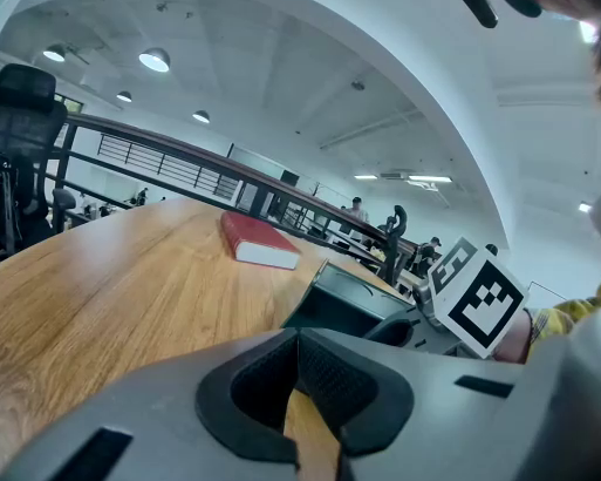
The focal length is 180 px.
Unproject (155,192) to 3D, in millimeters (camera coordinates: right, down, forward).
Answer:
(-3691, -1231, 3668)

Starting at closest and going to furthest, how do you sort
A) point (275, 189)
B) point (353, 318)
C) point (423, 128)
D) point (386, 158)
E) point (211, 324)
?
point (211, 324) < point (353, 318) < point (275, 189) < point (423, 128) < point (386, 158)

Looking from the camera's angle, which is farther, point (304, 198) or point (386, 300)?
point (304, 198)

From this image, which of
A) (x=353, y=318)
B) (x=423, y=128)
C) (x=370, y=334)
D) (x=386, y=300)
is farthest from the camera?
(x=423, y=128)

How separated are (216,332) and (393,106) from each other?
4.074m

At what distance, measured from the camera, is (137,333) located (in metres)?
0.118

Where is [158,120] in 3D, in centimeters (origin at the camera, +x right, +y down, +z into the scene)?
(-406.5, -351.8, 369.8)

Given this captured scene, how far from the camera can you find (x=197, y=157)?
2.516ft

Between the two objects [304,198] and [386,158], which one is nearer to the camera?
[304,198]

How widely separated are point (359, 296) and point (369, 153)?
5.462 metres

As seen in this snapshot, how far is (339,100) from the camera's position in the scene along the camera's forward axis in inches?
125.49

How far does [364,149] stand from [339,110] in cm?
149.1

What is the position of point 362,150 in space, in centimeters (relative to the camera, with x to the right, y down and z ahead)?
(180.8, -259.9, 470.7)

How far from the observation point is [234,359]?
64mm

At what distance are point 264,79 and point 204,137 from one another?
8.511ft

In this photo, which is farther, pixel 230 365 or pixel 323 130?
pixel 323 130

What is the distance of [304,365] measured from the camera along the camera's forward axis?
0.307ft

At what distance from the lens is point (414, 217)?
5012 millimetres

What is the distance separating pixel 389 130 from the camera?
11.155 feet

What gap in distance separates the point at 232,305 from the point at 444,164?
511.9cm

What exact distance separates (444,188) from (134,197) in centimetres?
842.7

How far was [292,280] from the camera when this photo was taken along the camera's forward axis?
396 mm

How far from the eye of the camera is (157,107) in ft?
11.647
